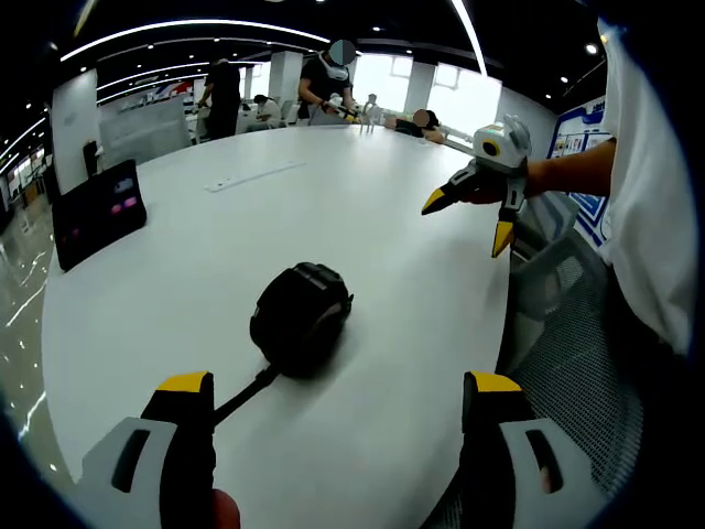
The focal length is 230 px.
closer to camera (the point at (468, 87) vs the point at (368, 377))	point at (368, 377)
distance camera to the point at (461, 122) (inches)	165
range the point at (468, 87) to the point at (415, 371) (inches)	239
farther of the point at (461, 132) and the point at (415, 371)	point at (461, 132)
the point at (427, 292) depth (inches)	12
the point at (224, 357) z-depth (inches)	8
